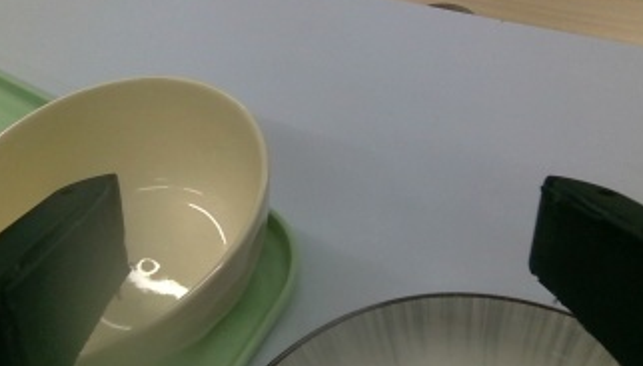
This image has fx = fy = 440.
Q1. Please tell me the depth of the point at <562, 75> as seen from the camera.
A1. roughly 25.8 cm

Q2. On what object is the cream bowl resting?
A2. A green tray

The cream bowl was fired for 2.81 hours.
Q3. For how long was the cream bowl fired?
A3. 2.81 hours

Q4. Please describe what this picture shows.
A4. The picture shows a glossy cream bowl on a green tray and part of a grey streaked dish on a pale surface, with two dark gripper fingers at the sides.

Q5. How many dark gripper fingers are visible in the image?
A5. Two

Q6. Can you tell how far the plate seen at <444, 351> is from the camera?
A6. roughly 15.2 cm

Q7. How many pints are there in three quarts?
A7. There are six pints in three quarts.

